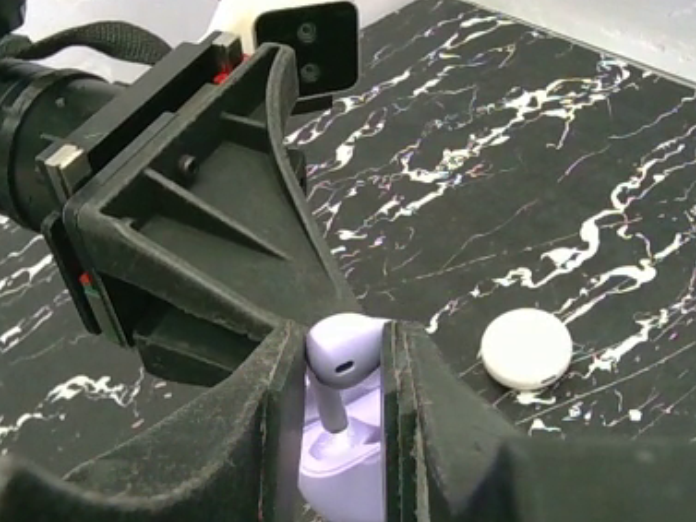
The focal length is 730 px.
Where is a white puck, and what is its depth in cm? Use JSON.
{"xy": [528, 349], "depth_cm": 39.8}
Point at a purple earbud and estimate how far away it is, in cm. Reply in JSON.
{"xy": [344, 351], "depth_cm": 14.0}
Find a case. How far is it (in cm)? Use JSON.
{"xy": [344, 471], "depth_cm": 18.3}
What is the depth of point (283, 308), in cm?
19.0
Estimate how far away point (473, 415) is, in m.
0.092
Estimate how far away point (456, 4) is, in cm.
75.8
